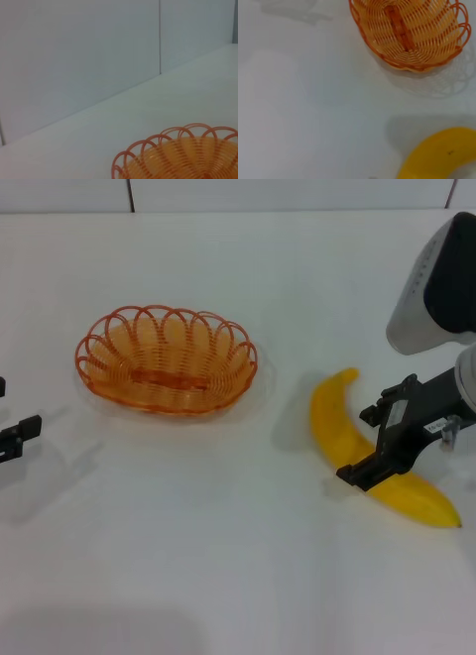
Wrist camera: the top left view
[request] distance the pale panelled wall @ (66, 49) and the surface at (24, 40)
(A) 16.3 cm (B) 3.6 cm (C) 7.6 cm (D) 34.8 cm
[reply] C
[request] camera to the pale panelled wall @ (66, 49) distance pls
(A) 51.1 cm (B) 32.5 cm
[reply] A
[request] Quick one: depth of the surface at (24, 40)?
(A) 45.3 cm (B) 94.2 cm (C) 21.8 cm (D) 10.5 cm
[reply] A
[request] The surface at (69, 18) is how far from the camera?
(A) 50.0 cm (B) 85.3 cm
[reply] A
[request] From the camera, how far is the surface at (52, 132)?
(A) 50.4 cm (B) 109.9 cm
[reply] A
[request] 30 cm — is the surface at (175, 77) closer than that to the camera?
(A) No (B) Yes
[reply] A
